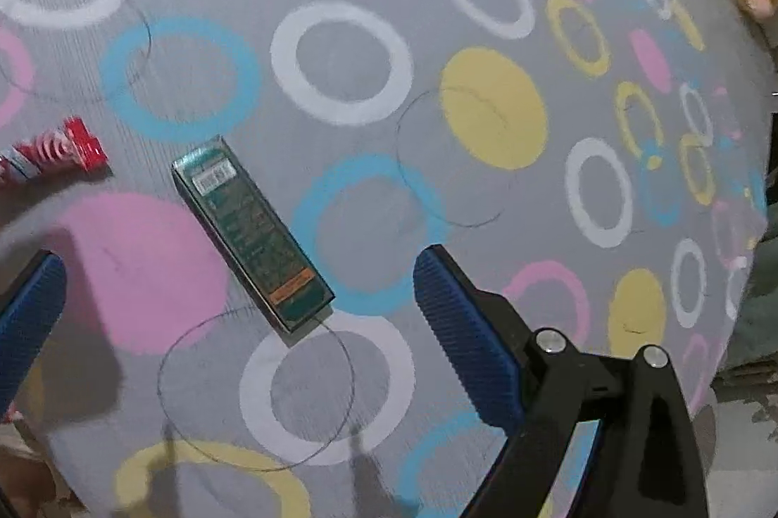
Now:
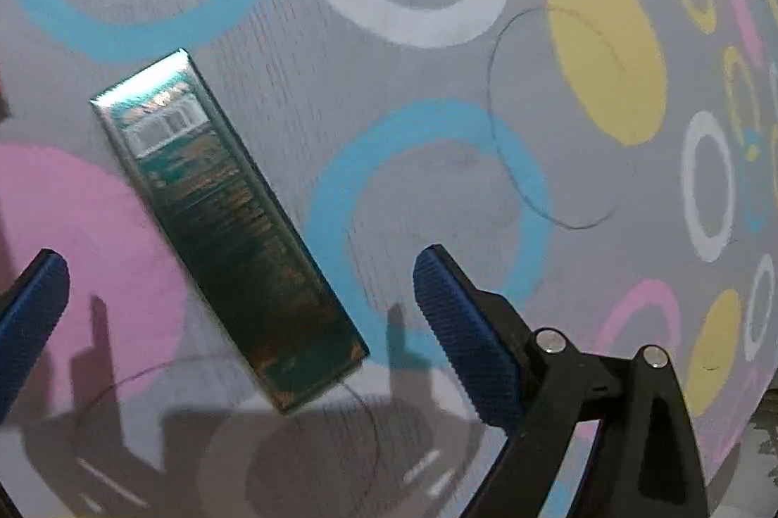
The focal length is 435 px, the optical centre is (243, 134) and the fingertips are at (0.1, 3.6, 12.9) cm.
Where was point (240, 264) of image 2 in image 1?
[258, 248]
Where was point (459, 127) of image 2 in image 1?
[378, 170]
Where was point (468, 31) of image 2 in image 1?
[383, 112]
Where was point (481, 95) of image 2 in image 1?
[392, 150]
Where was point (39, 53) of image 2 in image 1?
[128, 137]
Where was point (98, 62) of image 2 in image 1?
[167, 144]
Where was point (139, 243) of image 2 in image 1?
[199, 245]
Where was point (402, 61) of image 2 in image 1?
[341, 135]
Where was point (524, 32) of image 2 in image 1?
[423, 107]
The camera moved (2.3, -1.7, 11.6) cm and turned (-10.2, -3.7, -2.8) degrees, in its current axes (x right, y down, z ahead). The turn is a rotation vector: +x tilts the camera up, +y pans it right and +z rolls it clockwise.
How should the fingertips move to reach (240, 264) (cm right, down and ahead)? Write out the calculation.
In image 1: (258, 248)
Lens distortion: small
With the camera's turn undone = (258, 248) rotated by (10.2, 3.7, 2.8) degrees = (282, 170)
Shift in y = 170 - 264 = -94 px
Pixels from centre = 170 - 134 = 36 px
Depth = (focal length * move down - pixels from centre * move ahead) / shift = (435 * (-1.7) - 36 * 11.6) / (-94) = (-739.5 - 417.6) / (-94) = -1157.1 / (-94) = 12.3 cm
Right of the camera = (x - centre x) * depth / focal length = (240 - 243) * 12.3 / 435 = -0.1 cm
Down from the camera = (y - centre y) * depth / focal length = (264 - 134) * 12.3 / 435 = 3.7 cm
Offset = (right, down, depth) - fingertips = (-0.1, 3.7, 12.3) - (0.1, 3.6, 12.9) = (-0.2, 0.1, -0.6) cm
Between the fingers? yes
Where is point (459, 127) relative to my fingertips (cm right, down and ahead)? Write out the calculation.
In image 1: (378, 170)
Lens distortion: too large to triangulate
Estimated depth ~ 15.4 cm
Right of the camera ~ 8.4 cm
Down from the camera ~ -0.3 cm
Offset = (right, down, depth) - fingertips = (8.4, -0.3, 15.4) - (0.1, 3.6, 12.9) = (8.3, -3.9, 2.5) cm
Between the fingers? no
